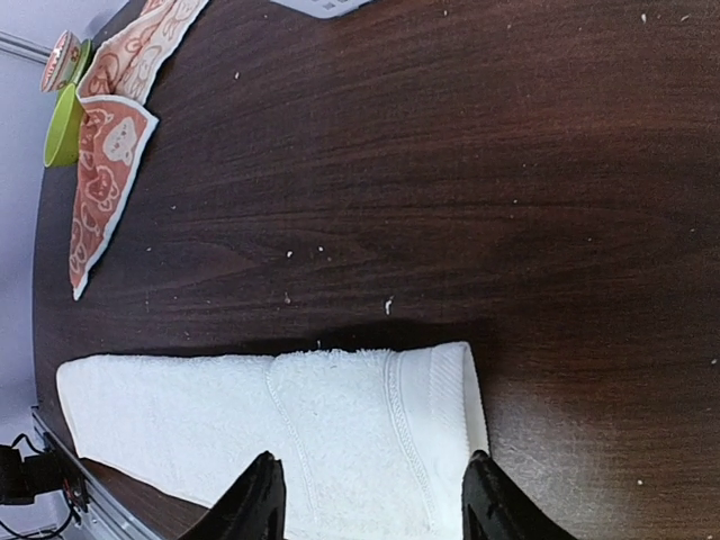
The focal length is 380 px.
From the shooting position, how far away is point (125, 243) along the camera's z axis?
1.025 ft

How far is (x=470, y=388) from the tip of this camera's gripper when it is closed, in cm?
6.5

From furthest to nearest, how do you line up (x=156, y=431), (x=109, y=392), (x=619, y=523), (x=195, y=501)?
(x=109, y=392)
(x=156, y=431)
(x=195, y=501)
(x=619, y=523)

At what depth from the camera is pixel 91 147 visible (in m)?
0.337

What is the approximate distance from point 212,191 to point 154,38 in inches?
9.81

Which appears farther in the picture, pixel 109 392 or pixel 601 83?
pixel 109 392

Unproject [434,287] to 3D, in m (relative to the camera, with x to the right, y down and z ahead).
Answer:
(0.031, 0.009, 0.170)

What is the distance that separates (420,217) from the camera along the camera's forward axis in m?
0.176

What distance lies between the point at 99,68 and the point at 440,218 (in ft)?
1.423

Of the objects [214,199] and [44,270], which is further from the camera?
[44,270]

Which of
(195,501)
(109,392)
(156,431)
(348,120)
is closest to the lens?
(348,120)

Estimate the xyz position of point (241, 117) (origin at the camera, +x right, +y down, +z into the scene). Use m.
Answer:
(-0.086, -0.104, 0.242)

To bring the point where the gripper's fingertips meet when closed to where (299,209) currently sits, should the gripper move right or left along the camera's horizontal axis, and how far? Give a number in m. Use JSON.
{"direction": "left", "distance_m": 0.038}

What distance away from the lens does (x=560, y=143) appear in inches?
5.73

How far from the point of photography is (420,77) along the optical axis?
0.180m

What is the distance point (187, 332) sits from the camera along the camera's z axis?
254 mm

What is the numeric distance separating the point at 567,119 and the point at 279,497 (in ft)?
0.594

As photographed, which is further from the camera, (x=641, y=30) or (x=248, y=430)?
(x=248, y=430)

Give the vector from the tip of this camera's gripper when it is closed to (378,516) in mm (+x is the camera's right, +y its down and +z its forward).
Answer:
(5, 75, 77)

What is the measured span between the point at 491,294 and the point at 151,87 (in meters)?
0.376

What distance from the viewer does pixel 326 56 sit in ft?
0.689

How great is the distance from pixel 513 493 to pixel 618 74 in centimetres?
17.2

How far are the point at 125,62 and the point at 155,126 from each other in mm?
153

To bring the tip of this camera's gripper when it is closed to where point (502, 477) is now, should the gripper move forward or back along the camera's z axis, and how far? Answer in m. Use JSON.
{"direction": "back", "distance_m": 0.019}

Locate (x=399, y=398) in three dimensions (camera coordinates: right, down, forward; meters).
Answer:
(0.014, 0.053, 0.149)

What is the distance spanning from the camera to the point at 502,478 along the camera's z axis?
0.239 ft

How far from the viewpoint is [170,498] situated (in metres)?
0.267
